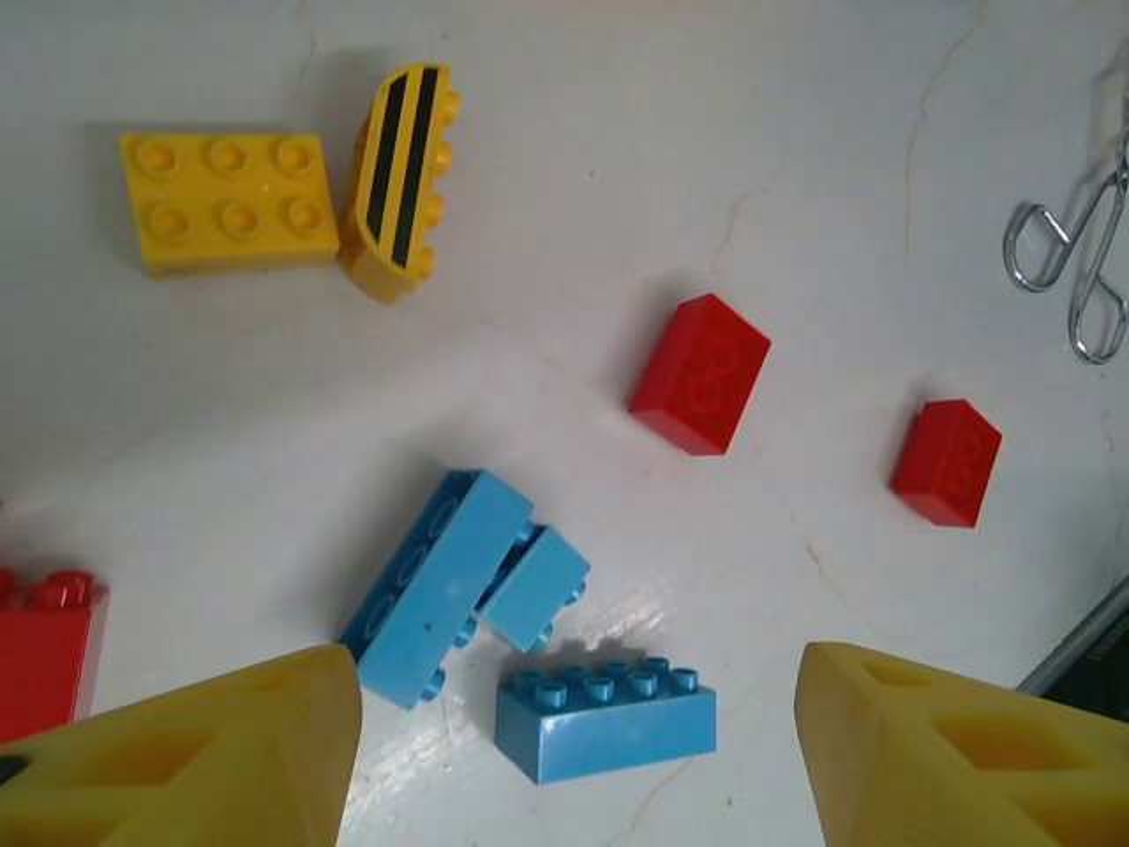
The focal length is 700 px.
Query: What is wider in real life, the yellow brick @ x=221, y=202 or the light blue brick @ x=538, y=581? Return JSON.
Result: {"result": "yellow brick"}
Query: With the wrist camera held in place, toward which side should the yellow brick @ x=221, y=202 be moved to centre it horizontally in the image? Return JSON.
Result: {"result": "right"}
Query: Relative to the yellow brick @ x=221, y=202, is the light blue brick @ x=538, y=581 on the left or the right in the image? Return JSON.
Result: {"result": "right"}
